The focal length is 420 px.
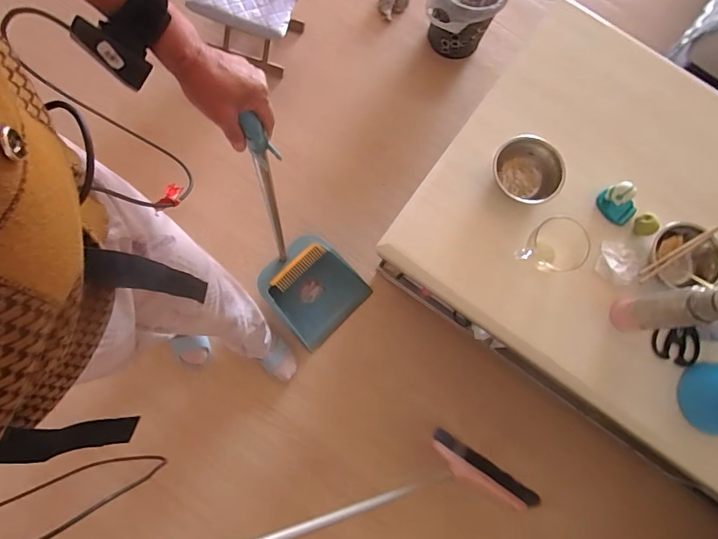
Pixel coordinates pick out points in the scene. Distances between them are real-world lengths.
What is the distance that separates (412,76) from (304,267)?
2.687 ft

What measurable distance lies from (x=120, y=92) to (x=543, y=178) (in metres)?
1.18

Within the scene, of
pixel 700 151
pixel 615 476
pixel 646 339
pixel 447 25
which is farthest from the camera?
pixel 447 25

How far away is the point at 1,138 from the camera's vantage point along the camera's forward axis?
0.598ft

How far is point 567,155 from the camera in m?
0.98

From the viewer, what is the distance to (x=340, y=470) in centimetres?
117.0

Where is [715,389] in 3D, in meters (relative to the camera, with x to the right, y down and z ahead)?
(0.650, 0.218, 0.762)

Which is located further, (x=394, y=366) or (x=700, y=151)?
(x=394, y=366)

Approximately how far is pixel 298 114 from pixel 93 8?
41.07 inches

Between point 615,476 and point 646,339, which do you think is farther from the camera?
point 615,476

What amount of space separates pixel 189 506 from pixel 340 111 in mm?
1265

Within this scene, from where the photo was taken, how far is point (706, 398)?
2.539ft

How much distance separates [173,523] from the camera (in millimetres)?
1067

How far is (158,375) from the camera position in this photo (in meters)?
1.18

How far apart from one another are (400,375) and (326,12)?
4.162ft

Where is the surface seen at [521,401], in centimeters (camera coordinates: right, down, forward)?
(46.0, 37.2, 118.2)

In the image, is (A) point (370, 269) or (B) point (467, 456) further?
(A) point (370, 269)

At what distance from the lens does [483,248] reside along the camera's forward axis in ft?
3.00

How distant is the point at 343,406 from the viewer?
1.23 metres

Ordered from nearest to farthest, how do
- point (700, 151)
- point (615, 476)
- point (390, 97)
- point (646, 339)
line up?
point (646, 339) < point (700, 151) < point (615, 476) < point (390, 97)

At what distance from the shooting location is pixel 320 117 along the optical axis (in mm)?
1412

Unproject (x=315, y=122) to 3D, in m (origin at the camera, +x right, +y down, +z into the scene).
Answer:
(-0.144, -0.494, 1.403)

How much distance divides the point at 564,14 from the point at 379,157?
2.055ft
